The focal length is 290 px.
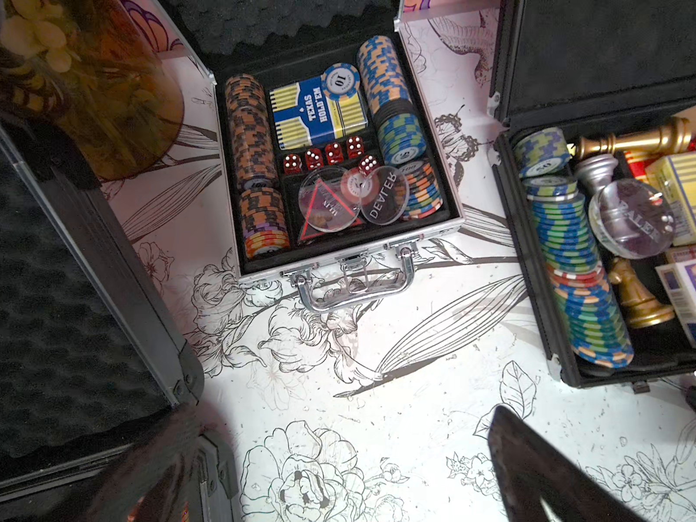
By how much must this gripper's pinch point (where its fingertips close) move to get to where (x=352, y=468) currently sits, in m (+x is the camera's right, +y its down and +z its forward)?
(0.005, 0.112, 0.149)

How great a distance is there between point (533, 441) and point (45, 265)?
256mm

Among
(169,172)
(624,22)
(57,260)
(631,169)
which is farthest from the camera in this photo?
(169,172)

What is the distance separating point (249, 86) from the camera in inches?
11.15

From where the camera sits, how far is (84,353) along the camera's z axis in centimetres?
20.4

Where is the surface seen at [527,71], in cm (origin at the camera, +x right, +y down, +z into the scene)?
(13.4, -13.3, 21.7)

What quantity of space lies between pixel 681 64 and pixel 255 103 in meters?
0.351

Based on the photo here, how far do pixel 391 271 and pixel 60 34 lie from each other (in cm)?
30.9

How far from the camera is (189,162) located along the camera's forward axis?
12.51 inches

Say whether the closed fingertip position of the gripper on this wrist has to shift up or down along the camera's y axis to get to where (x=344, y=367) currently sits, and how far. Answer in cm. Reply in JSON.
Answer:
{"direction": "down", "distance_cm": 3.9}

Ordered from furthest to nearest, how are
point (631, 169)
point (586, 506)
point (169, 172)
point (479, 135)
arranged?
1. point (169, 172)
2. point (479, 135)
3. point (631, 169)
4. point (586, 506)

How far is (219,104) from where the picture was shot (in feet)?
0.971

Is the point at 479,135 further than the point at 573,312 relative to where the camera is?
Yes

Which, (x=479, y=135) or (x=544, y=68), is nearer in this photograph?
(x=544, y=68)

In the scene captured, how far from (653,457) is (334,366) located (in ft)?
0.834

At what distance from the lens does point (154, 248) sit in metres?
0.300

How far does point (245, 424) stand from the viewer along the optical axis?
25.8 centimetres

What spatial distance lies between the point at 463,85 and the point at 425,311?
0.748 feet

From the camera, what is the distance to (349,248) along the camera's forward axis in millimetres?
249

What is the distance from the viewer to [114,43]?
9.99 inches

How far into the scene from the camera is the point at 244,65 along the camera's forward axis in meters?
0.291

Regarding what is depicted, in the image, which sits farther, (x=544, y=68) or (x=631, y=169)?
(x=631, y=169)

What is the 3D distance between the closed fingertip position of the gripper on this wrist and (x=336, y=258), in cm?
16.2

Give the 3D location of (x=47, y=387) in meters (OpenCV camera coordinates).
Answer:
(-0.219, 0.086, 0.210)

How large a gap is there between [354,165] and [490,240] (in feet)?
0.477

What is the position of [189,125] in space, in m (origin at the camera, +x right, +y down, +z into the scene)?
(-0.180, -0.145, 0.328)

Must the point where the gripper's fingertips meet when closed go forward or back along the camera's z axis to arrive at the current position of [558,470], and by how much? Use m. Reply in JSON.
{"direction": "back", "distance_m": 0.025}
